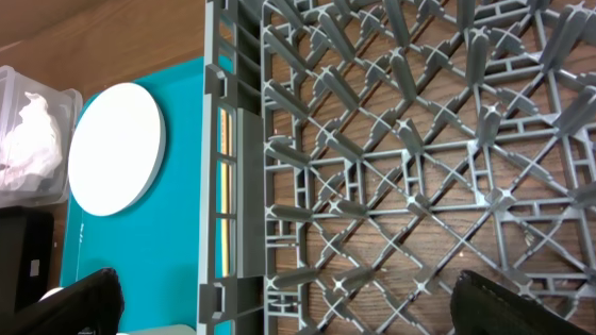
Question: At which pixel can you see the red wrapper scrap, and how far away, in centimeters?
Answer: No red wrapper scrap visible

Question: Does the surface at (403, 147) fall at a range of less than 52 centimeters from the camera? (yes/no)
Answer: Yes

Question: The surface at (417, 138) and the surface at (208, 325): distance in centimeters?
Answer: 21.8 centimeters

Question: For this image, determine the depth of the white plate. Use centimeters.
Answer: 47.9 centimeters

